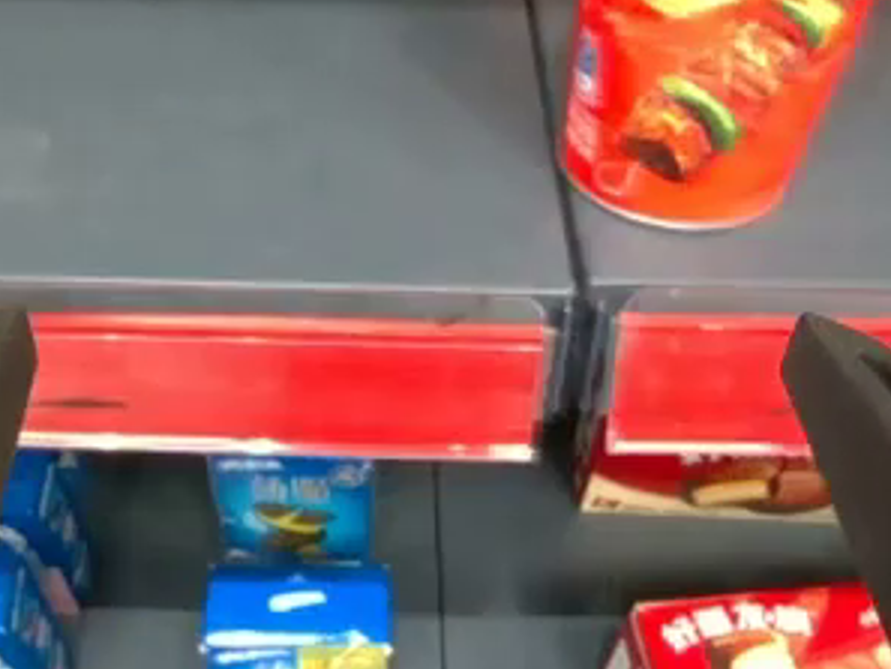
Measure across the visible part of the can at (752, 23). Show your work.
True span ≈ 6.3 cm
Opposite edges: (580, 1), (857, 37)
Apparent span = √((857 - 580)² + (37 - 1)²) = 279 px
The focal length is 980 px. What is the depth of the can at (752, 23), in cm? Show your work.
Distance = focal length × true span / apparent span = 980 × 6.3 / 279 = 22.1 cm
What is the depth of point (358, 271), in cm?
25.5
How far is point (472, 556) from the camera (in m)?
0.62
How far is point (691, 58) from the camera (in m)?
0.23
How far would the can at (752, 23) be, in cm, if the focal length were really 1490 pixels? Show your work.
Distance = focal length × true span / apparent span = 1490 × 6.3 / 279 = 33.6 cm
